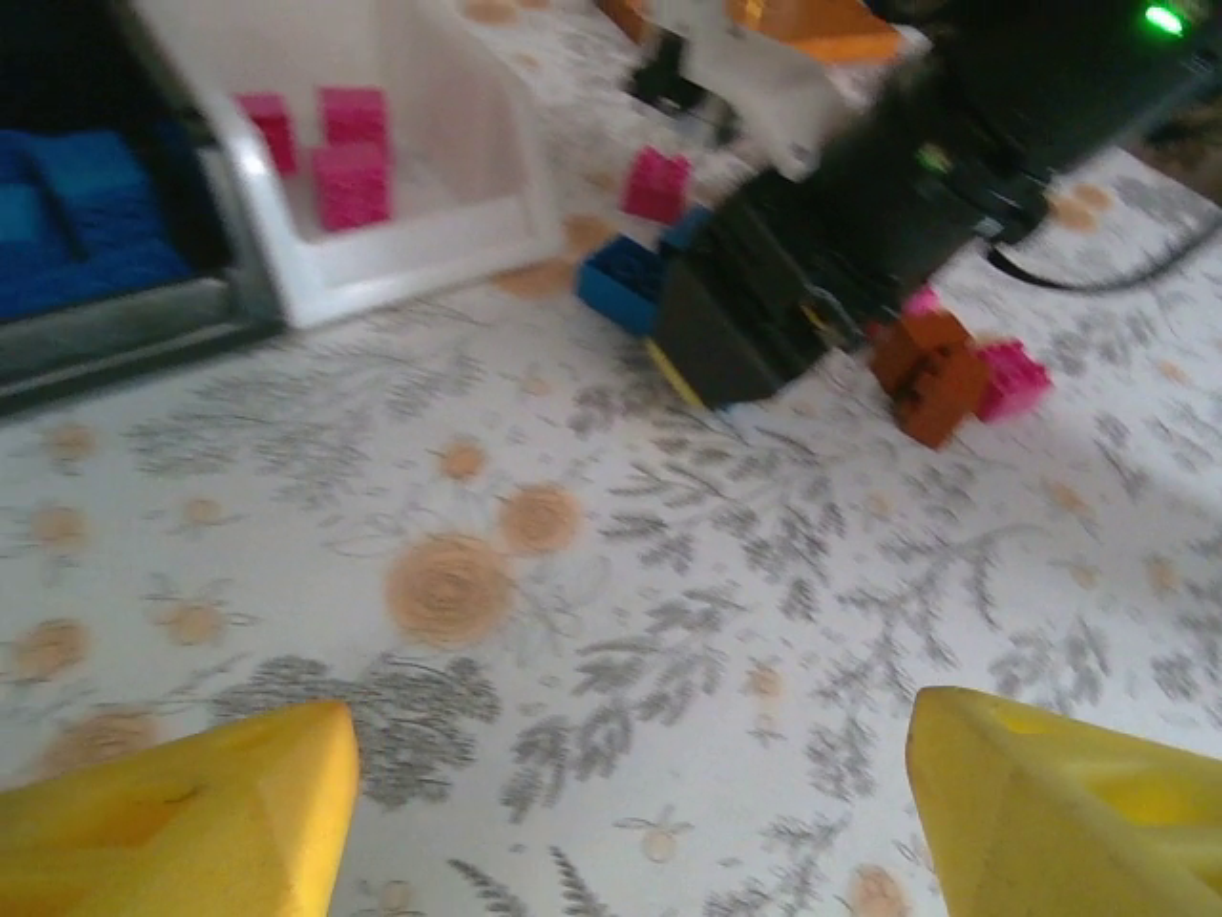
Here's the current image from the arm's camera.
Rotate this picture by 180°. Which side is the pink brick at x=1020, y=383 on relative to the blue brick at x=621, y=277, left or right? Left
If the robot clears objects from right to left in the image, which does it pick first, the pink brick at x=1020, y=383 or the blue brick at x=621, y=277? The pink brick
